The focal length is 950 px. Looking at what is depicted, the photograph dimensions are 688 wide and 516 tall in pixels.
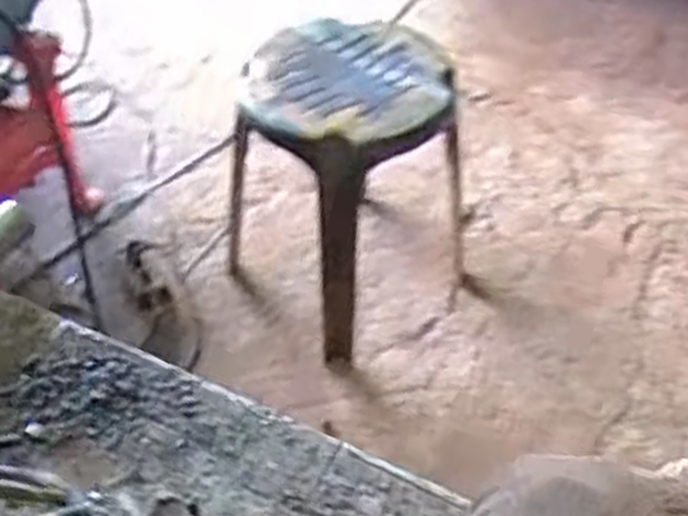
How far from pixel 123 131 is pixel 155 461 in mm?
1602

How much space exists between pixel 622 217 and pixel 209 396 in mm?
1479

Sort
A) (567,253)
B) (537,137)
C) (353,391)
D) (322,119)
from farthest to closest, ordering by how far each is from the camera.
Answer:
1. (537,137)
2. (567,253)
3. (353,391)
4. (322,119)

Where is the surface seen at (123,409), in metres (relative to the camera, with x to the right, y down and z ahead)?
(-0.109, 0.075, 0.474)

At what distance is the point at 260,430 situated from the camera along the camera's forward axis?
45.6 centimetres

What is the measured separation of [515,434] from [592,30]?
43.85 inches

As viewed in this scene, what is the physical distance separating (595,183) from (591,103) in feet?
0.750

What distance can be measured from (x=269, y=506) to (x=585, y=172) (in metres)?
1.613

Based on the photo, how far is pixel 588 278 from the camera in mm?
1740

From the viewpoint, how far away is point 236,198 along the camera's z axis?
175.5 centimetres

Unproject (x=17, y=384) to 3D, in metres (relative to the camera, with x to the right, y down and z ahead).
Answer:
(-0.166, 0.064, 0.491)

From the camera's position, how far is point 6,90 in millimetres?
1736

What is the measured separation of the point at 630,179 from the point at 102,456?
5.282 ft

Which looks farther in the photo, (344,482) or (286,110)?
(286,110)

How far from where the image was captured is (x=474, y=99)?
2046mm

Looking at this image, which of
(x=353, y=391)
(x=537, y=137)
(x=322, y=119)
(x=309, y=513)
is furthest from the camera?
(x=537, y=137)

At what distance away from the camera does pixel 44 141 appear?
1802mm

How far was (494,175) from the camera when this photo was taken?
6.302ft

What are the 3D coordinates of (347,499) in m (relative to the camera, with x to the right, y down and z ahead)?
(0.002, 0.110, 0.430)

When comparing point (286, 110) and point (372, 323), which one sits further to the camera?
point (372, 323)

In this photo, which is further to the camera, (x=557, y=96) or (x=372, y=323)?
(x=557, y=96)

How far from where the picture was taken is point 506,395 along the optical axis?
153.8 centimetres

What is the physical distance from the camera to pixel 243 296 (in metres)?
1.706
